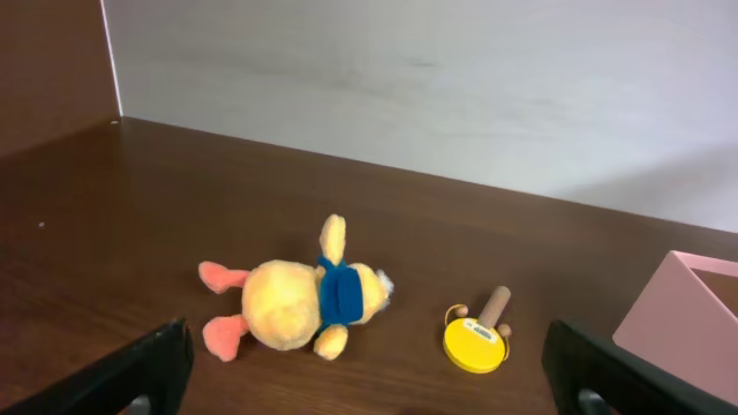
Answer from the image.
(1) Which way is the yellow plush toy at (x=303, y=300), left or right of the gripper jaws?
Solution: left
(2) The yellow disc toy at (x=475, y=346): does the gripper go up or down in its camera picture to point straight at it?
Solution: down
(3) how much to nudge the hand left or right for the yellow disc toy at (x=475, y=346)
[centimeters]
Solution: 8.8 to the right
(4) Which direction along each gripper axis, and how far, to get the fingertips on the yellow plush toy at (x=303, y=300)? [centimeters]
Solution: 4.8 to the left, 10.7 down and 14.3 forward
